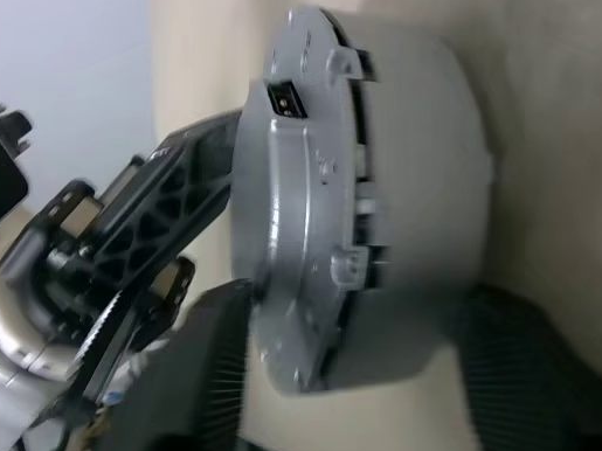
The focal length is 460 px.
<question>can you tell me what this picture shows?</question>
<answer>it's a close-up of a silvery-grey, drum-shaped metal part with tabs along its rim, with a black and silver mechanical arm to its left and blurry dark gripper fingers at the bottom.</answer>
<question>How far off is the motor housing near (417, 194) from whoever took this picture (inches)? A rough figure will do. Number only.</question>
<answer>3</answer>
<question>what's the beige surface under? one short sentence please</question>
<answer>it's under a round grey metal part.</answer>
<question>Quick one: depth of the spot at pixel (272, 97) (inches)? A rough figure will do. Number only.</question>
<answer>4</answer>
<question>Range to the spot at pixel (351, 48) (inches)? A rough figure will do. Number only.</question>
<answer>3</answer>
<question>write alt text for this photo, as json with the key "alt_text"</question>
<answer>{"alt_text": "a round grey metal part on a beige surface, with black robot hardware beside it"}</answer>
